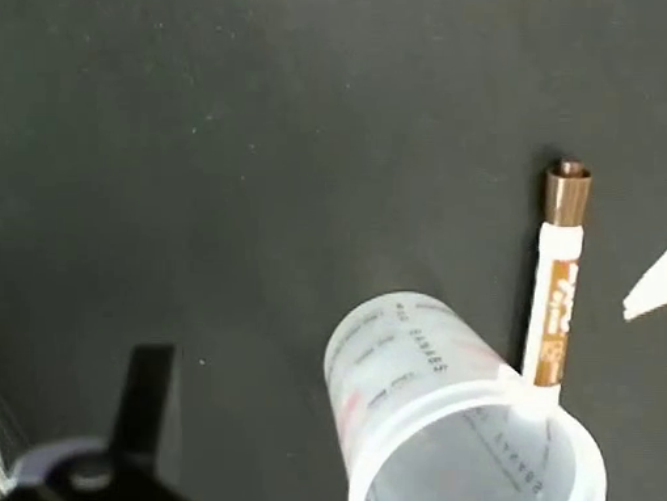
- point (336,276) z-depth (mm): 426
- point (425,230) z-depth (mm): 427
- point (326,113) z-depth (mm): 394
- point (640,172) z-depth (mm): 439
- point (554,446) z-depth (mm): 385
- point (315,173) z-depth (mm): 404
